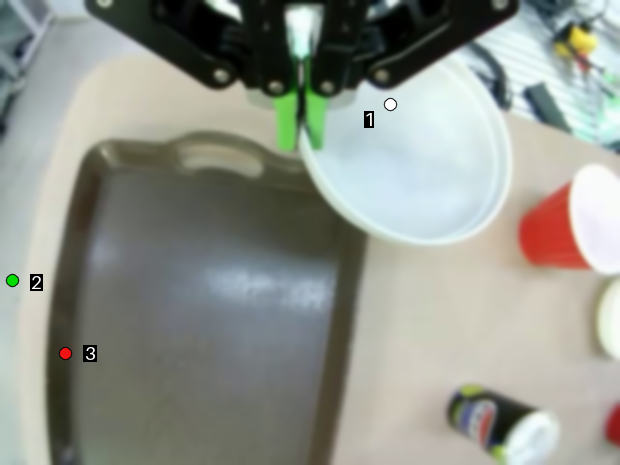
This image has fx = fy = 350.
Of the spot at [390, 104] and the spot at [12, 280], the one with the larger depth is the spot at [12, 280].
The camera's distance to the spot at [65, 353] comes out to 28.1 cm.
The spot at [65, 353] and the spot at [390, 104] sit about 36.5 cm from each other.
